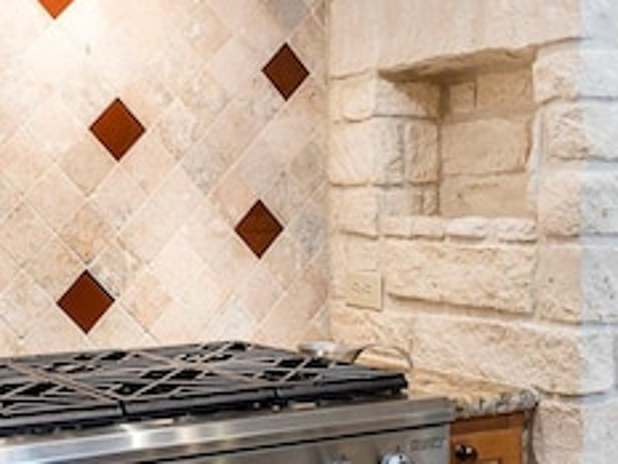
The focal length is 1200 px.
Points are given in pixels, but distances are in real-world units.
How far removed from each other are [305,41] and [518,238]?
2.52 ft

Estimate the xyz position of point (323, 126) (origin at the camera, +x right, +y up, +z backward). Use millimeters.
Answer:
(32, 254, -2904)

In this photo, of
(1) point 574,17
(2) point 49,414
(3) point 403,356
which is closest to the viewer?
(2) point 49,414

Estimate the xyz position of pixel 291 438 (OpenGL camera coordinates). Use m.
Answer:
(-0.03, -0.34, -1.99)

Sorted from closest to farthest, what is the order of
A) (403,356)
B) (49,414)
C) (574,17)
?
(49,414), (574,17), (403,356)

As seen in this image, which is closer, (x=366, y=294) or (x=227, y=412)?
(x=227, y=412)

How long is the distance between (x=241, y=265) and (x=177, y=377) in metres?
0.63

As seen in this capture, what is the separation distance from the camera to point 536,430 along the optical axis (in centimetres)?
241

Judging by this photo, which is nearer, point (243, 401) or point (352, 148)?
point (243, 401)

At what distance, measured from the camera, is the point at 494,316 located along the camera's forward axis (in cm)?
249

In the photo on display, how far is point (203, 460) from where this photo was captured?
6.19 ft

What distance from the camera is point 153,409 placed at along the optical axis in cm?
193

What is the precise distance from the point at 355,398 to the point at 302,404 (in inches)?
4.8

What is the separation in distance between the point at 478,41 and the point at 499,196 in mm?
361

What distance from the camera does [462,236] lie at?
2.55 meters

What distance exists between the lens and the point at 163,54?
2.63 meters

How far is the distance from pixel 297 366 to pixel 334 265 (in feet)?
2.08

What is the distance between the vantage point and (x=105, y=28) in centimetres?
254

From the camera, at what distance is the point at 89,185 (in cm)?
252

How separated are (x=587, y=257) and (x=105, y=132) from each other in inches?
40.1

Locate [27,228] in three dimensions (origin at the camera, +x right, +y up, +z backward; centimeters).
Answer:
(-58, 1, -244)

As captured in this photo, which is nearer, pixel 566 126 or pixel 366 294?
pixel 566 126

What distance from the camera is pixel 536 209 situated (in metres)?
2.39
